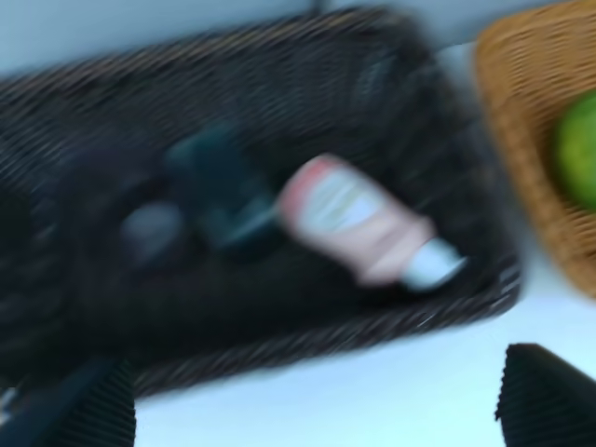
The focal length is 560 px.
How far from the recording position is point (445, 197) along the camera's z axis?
1.115 feet

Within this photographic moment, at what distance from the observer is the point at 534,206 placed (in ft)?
1.172

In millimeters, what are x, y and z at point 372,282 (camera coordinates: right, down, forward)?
(43, 34, 345)

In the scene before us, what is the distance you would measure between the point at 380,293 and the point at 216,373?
135mm

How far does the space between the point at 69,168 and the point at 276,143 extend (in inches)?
5.43

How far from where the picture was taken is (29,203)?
356mm

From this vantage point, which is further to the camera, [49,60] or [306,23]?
[49,60]

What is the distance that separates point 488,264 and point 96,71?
242 millimetres

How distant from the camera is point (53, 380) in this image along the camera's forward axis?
0.276 metres

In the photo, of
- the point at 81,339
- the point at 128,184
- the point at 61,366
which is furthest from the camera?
the point at 128,184

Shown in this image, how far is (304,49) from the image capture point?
0.344 meters

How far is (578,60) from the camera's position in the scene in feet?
1.367

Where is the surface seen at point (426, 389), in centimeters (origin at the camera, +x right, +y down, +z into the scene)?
(8.1, 10.7, 37.3)

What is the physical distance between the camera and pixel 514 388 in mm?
116

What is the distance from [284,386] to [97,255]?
0.150 metres

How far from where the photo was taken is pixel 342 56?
35.5 centimetres

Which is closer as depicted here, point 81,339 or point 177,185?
point 81,339

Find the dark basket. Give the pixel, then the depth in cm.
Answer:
[308, 335], 27.6 cm

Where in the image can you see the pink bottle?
[358, 223]
